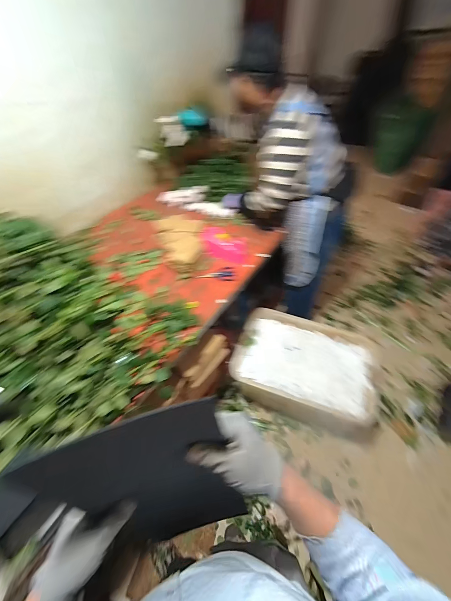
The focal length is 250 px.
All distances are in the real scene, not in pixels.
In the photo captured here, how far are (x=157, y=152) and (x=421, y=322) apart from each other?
7.127 feet

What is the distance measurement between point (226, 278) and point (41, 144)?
3.206 feet

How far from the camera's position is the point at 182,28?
1262mm

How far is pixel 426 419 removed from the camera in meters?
1.406

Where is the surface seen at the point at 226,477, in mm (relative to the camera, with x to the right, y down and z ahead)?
(2, 211, 296)

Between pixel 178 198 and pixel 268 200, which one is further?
pixel 178 198

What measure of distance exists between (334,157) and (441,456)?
1.600 metres

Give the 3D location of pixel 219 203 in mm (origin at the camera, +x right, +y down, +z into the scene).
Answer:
(-33, -522, 1332)

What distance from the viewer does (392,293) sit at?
210.7 centimetres

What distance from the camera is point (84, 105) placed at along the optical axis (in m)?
1.163

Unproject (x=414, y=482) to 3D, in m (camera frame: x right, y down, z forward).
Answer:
(0.966, 0.932, 1.265)

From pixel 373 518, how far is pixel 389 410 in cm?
53.4

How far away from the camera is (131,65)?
1224 mm

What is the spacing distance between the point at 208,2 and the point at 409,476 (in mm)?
2617

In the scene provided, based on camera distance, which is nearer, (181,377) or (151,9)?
(181,377)

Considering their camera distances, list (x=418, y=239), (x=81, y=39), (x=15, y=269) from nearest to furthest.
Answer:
(x=15, y=269) < (x=81, y=39) < (x=418, y=239)

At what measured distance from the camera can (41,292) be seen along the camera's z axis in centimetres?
82.0

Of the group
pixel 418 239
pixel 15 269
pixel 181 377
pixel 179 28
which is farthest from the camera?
pixel 418 239

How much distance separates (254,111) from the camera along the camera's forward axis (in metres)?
1.202

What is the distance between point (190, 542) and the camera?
1078 millimetres

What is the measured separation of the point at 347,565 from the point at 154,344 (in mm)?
646

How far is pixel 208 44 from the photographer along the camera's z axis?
52.96 inches

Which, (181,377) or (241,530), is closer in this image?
(181,377)
